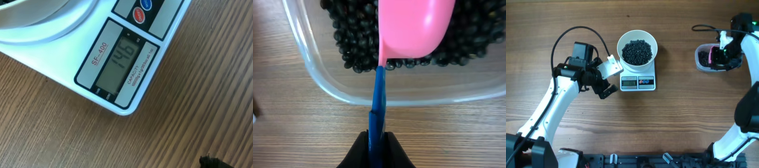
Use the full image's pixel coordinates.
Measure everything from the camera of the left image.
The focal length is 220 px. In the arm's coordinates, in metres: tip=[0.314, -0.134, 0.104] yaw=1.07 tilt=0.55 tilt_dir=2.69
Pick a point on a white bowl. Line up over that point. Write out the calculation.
White bowl: at (41, 15)
Going straight down, the gripper lands at: (106, 135)
Gap right in the picture ≈ -0.044 m
Gap up in the picture ≈ 0.091 m
Picture right, in the arm's axes = (cos(yaw), sin(yaw)) = (cos(1.07), sin(1.07)) = (0.480, 0.877)
Picture up, in the arm's axes = (-sin(yaw), cos(yaw)) = (-0.877, 0.480)
Move = gap right × picture right + gap up × picture up = -0.044 × (0.480, 0.877) + 0.091 × (-0.877, 0.480) = (-0.101, 0.005) m
New position = tip + move = (0.314, -0.134) + (-0.101, 0.005) = (0.213, -0.129) m
Distance to move = √((-0.101)² + 0.005²) = 0.101 m
Lined up before moving (within 0.02 m)? 0.101 ≥ 0.02, so no
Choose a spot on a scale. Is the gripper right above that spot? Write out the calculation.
Scale: at (157, 18)
Going straight down, the gripper lands at: (106, 135)
Gap right in the picture ≈ 0.047 m
Gap up in the picture ≈ 0.112 m
Picture right, in the arm's axes = (cos(yaw), sin(yaw)) = (cos(1.07), sin(1.07)) = (0.480, 0.877)
Picture up, in the arm's axes = (-sin(yaw), cos(yaw)) = (-0.877, 0.480)
Move = gap right × picture right + gap up × picture up = 0.047 × (0.480, 0.877) + 0.112 × (-0.877, 0.480) = (-0.076, 0.095) m
New position = tip + move = (0.314, -0.134) + (-0.076, 0.095) = (0.238, -0.039) m
Distance to move = √((-0.076)² + 0.095²) = 0.122 m
Lined up (within 0.02 m)? 0.122 ≥ 0.02, so no
